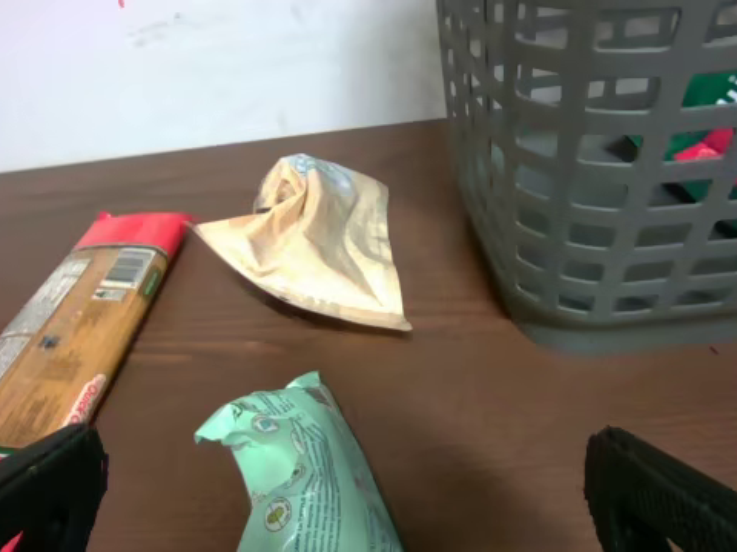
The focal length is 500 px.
- EE-frame vertical error the mint green packet seen at (317,503): 96mm down
- the mint green packet seen at (317,503) forward distance from tips along the approach axis: 67mm
- lateral gap from the jaws to the mint green packet seen at (317,503): 10mm left
